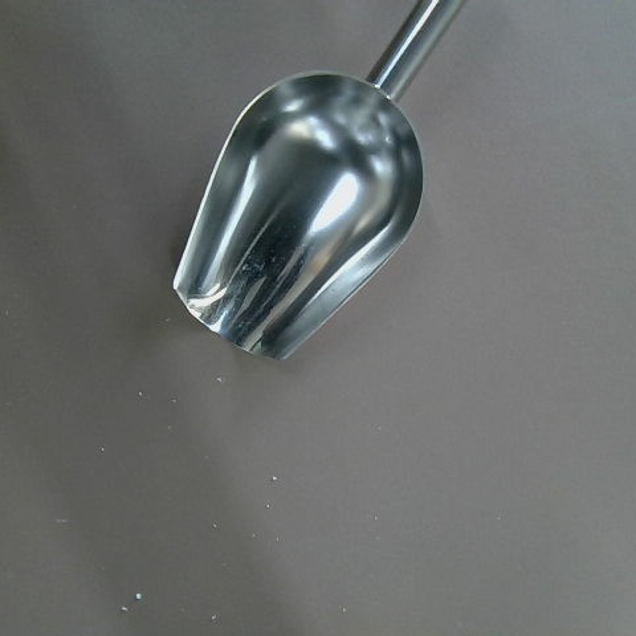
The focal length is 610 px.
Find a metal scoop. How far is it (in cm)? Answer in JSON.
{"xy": [312, 199], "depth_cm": 30.2}
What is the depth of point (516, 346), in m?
0.338
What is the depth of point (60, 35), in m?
0.318
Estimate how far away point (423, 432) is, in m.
0.341
